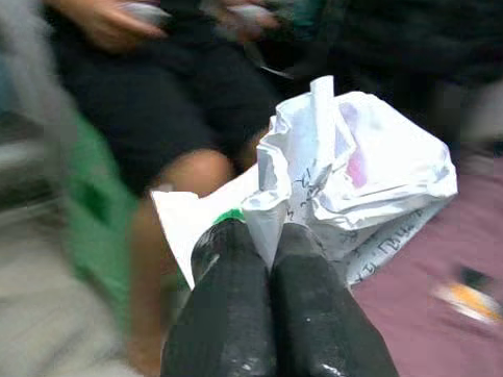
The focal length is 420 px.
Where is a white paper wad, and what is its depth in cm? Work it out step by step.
Pixel: (346, 168)
Endpoints: (263, 138), (362, 280)
Size in the image = sqrt((362 - 263)**2 + (280 - 138)**2) = 173 px
Actual size ~ 4.9 cm
Distance from the camera = focal length * actual size / size in the image = 420 * 4.9 / 173 = 11.9 cm
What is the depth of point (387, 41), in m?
0.90
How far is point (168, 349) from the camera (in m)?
0.06
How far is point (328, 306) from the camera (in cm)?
6.3
